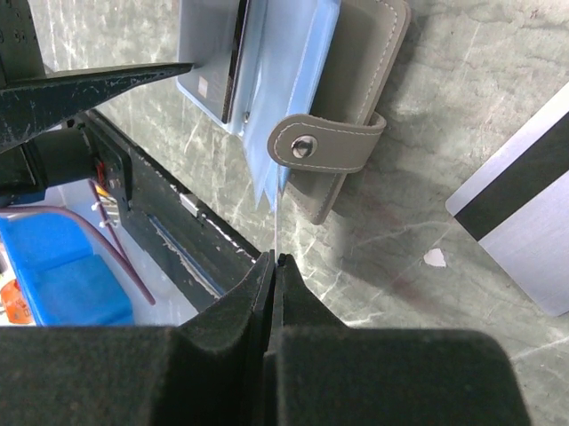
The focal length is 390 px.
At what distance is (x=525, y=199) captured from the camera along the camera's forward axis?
0.13m

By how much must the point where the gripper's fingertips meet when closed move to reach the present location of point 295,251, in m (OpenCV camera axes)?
(0.009, 0.005, 0.085)

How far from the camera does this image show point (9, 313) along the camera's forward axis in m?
0.82

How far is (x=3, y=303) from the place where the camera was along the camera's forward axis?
81.8cm

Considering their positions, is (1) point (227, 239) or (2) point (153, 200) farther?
(2) point (153, 200)

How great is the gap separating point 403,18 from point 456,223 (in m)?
0.08

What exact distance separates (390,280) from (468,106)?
0.09 meters

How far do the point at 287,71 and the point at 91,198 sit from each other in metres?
0.48

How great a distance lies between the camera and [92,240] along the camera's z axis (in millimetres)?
650

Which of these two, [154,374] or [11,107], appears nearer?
[154,374]

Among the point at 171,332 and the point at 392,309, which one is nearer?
the point at 171,332

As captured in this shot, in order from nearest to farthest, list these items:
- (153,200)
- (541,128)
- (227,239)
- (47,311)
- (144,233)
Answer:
(541,128) → (227,239) → (153,200) → (144,233) → (47,311)

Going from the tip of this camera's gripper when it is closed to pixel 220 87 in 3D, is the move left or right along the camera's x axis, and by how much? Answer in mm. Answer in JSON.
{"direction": "left", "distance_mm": 33}

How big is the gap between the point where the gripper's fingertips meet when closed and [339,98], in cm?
7.2

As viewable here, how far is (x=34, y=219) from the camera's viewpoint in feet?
2.20

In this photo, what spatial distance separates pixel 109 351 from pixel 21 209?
47.5 cm

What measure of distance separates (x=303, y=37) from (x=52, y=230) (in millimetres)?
655

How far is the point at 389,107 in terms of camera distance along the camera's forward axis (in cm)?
15.6

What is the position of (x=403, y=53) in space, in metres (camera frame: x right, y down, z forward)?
(0.045, -0.060, 0.144)

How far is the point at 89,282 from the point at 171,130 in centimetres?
39.4

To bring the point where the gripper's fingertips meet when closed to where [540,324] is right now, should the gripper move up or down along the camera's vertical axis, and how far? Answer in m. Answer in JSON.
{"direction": "down", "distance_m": 0.022}

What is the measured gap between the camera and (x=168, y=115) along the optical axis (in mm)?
309

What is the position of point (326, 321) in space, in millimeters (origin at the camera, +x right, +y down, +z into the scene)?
(9, 23, 81)

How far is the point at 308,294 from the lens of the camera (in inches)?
3.89

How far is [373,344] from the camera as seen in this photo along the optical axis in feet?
0.10

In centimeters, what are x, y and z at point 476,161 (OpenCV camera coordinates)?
(6.8, -1.8, 13.6)

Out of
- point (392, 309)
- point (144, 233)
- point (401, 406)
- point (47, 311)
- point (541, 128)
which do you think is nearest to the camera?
point (401, 406)
